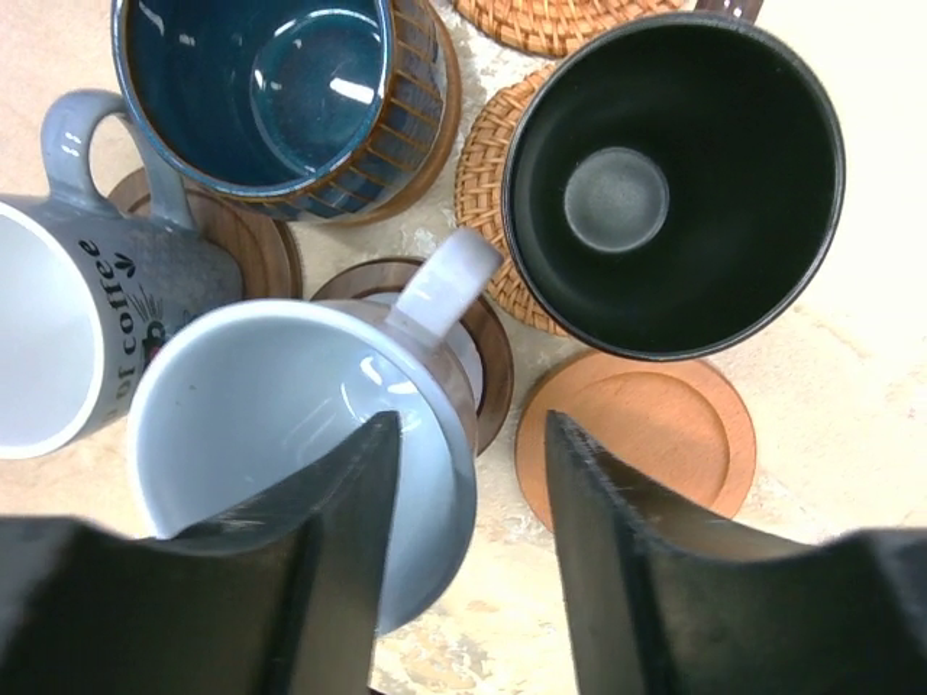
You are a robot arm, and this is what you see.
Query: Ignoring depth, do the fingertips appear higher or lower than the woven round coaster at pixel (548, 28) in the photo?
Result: lower
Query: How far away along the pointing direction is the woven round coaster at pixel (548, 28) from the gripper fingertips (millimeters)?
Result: 122 millimeters
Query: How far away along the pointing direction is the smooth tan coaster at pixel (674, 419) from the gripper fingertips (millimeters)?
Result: 36 millimeters
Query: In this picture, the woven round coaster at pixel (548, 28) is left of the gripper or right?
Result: right
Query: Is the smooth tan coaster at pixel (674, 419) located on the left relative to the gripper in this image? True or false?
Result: false
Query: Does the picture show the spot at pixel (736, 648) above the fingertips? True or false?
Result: false
